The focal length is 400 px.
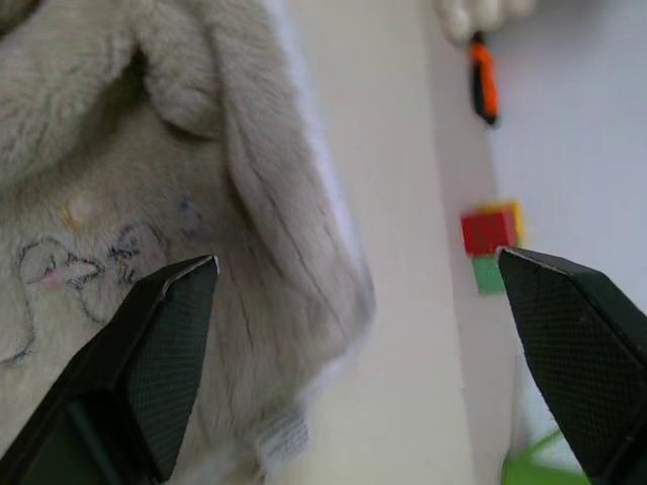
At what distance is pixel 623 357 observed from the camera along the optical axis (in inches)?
2.37

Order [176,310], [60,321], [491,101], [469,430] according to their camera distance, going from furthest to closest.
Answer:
[491,101]
[469,430]
[60,321]
[176,310]

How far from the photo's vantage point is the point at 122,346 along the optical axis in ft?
0.201

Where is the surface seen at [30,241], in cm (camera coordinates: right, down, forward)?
(-7.2, 0.0, 9.9)

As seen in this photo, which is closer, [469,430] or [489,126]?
[469,430]

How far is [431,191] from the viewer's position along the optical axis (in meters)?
0.359

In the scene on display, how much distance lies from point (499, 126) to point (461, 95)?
7.1 centimetres

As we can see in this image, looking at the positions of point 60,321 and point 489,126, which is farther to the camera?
point 489,126

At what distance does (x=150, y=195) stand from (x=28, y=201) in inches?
1.25

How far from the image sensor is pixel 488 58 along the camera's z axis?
0.500 m

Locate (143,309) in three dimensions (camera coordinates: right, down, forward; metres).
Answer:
(-0.030, 0.012, 0.068)

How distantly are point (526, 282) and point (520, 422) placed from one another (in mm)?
473

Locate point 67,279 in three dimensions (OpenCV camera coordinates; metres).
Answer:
(-0.066, 0.010, 0.104)

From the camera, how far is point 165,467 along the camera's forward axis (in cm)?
6.7

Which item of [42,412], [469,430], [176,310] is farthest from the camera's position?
[469,430]

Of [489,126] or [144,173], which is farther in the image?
[489,126]

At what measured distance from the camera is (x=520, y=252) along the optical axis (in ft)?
0.313

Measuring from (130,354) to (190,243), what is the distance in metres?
0.074

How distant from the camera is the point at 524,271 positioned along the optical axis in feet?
0.296

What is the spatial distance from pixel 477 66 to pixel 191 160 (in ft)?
1.541

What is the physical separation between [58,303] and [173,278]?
1.85 inches

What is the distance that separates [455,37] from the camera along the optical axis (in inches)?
17.17

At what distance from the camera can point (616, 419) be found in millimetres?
62
